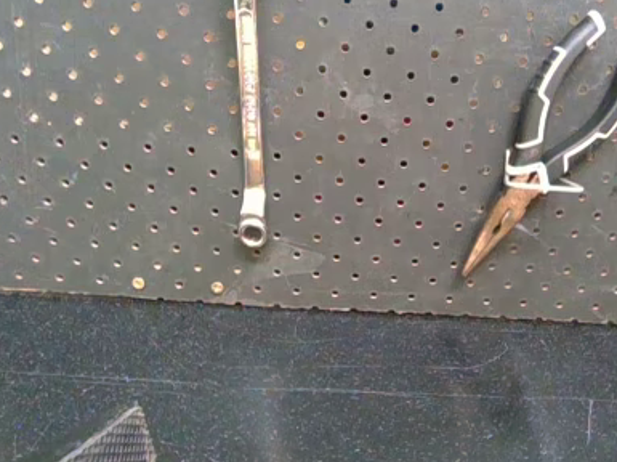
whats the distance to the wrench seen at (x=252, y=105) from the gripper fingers I estimate 24.7 centimetres.
